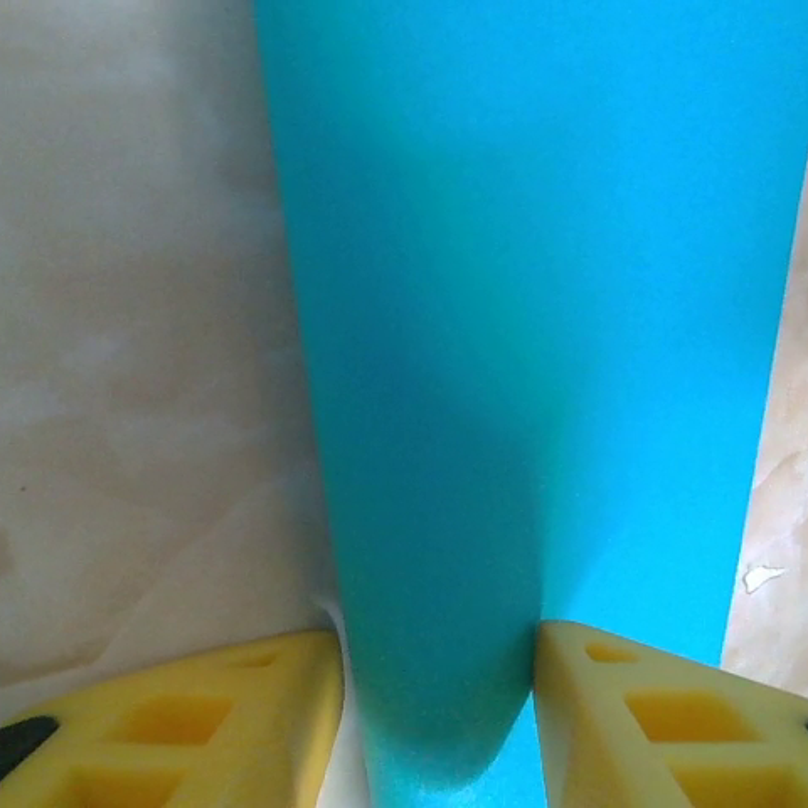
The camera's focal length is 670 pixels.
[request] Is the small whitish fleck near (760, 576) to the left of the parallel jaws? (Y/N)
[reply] N
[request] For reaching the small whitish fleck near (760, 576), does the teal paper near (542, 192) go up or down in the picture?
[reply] down
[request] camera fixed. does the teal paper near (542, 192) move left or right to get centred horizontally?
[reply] left
